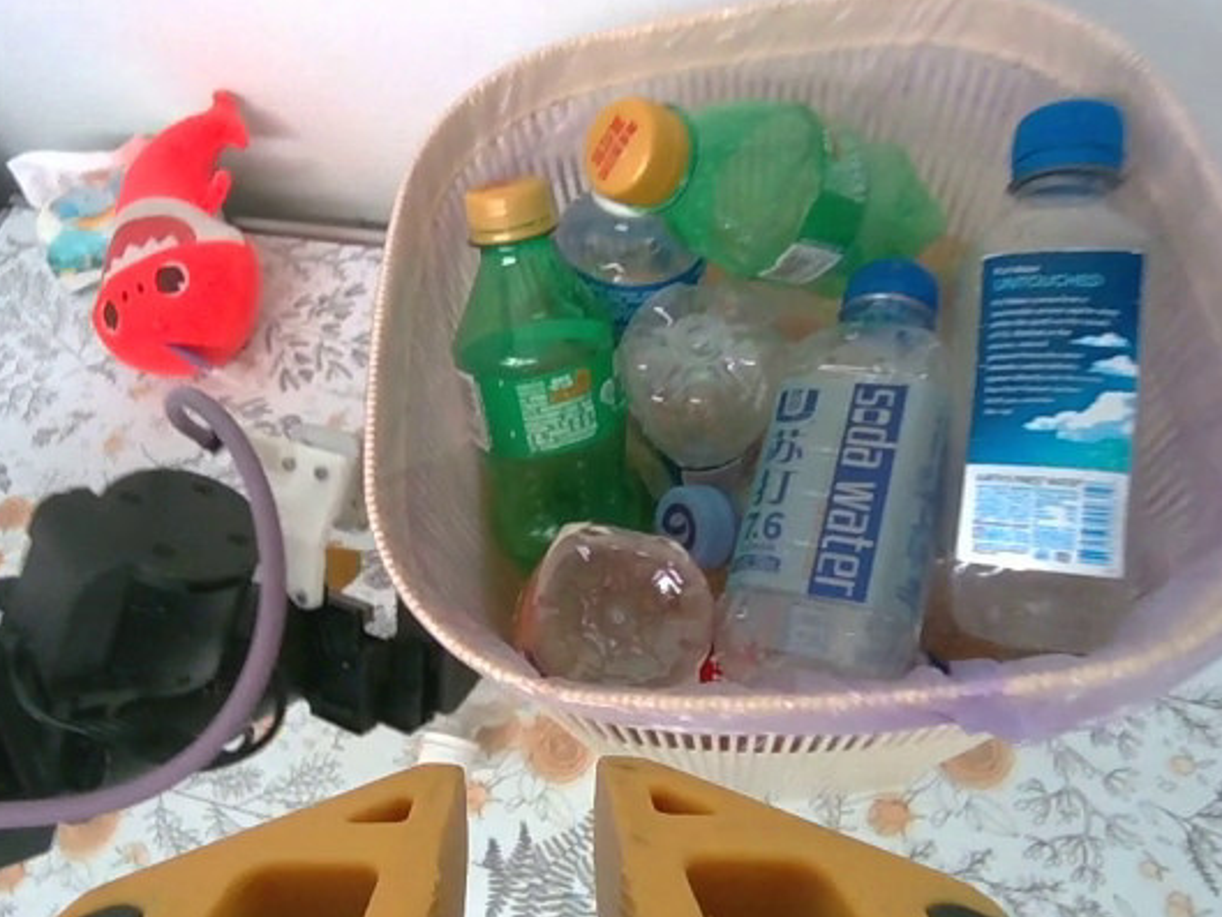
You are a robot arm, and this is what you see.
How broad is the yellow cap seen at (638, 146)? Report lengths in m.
Approximately 0.031 m
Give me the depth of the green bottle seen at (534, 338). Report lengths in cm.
Approximately 32.6 cm
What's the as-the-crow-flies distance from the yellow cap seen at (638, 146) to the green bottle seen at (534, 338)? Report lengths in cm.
Approximately 8.5 cm
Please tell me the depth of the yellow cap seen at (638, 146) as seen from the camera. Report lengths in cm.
Approximately 26.1 cm
